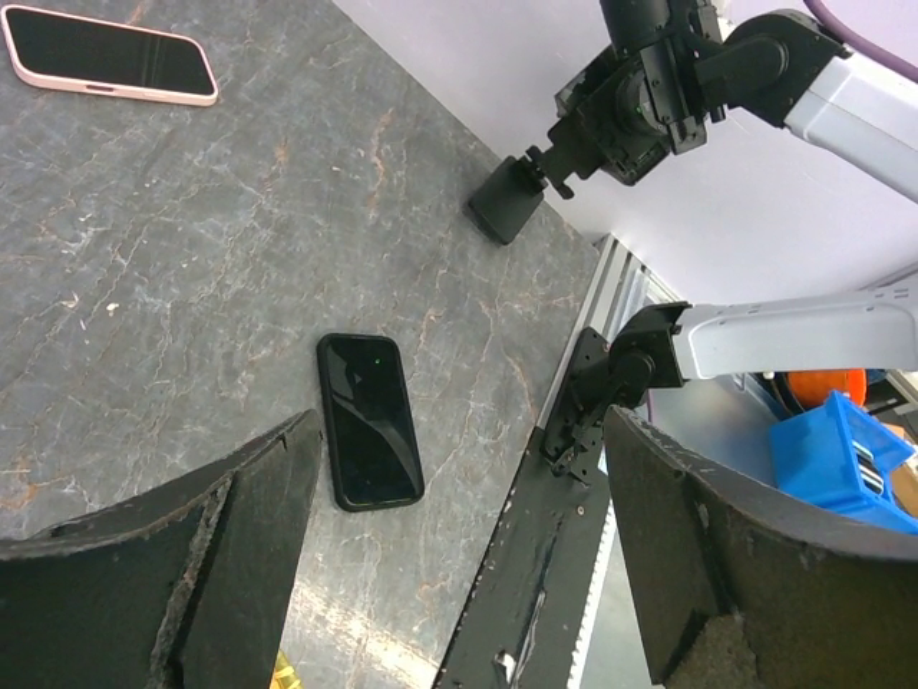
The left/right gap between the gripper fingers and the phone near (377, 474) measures seventy millimetres left.
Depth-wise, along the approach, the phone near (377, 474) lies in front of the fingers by one hundred twenty-seven millimetres.
